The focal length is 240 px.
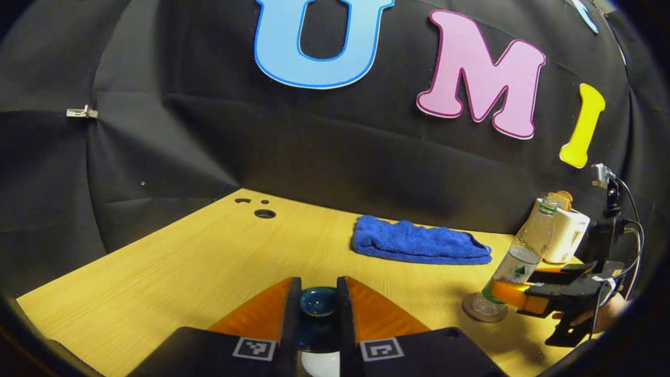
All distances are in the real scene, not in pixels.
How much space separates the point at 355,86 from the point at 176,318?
1.913 ft

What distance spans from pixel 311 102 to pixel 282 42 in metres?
0.19

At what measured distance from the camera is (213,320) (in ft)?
0.74

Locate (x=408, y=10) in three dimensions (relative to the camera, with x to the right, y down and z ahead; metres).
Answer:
(0.184, -0.453, 0.381)

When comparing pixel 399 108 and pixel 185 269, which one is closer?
pixel 185 269

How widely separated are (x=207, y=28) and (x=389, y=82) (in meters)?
0.52

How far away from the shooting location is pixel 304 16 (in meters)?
0.42

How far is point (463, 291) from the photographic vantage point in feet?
1.18

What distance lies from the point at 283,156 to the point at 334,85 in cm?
24.4

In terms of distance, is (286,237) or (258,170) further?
(258,170)

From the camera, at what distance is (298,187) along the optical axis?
2.124 ft

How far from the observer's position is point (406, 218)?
64.1cm

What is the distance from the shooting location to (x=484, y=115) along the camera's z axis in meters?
0.46

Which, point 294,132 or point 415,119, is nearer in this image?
point 415,119

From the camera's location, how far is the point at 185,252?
1.132ft

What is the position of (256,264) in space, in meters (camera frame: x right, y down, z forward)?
(-0.132, 0.151, 0.379)

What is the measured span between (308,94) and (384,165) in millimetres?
266

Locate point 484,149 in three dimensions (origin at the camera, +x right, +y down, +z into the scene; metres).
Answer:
(0.377, -0.102, 0.505)

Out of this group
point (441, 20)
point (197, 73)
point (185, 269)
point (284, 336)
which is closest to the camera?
point (284, 336)

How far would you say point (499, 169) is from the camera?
52.1 centimetres

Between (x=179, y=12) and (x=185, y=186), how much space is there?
640mm

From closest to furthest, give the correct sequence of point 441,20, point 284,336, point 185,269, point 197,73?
point 284,336 < point 185,269 < point 441,20 < point 197,73

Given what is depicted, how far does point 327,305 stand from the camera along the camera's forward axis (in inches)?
4.83
